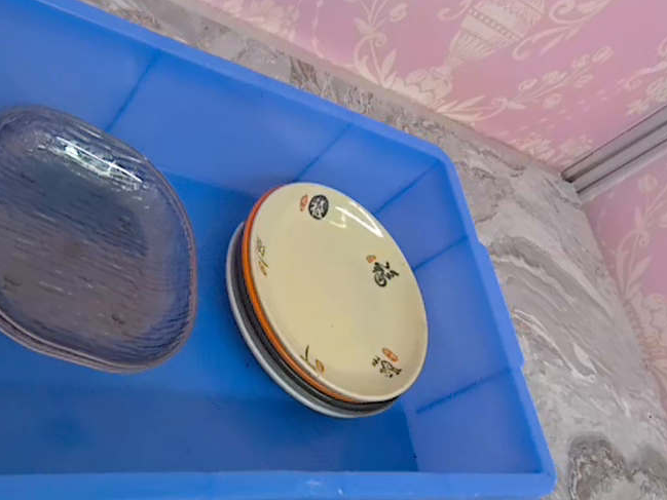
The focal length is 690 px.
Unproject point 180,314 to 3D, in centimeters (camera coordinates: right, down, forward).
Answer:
(-9.1, 3.5, 39.6)

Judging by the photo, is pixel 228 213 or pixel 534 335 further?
pixel 534 335

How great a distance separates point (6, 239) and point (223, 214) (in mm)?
171

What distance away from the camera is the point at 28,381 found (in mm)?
337

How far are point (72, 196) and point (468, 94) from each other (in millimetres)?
546

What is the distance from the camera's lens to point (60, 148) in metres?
0.39

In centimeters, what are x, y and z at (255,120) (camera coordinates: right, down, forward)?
(-5.3, -8.0, 44.9)

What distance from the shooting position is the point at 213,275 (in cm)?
45.6

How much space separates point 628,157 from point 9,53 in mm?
821

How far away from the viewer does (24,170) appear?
0.37 metres

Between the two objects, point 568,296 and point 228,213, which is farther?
point 568,296

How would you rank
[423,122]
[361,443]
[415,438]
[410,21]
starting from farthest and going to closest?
[423,122] > [410,21] > [415,438] > [361,443]

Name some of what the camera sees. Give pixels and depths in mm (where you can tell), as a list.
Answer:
- clear bluish glass plate [79, 239]
- cream plate [339, 283]: 495 mm

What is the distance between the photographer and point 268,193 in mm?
467

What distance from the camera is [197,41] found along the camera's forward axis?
570 millimetres

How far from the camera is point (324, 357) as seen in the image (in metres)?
0.45

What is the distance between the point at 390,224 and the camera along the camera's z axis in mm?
565

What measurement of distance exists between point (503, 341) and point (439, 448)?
0.08m
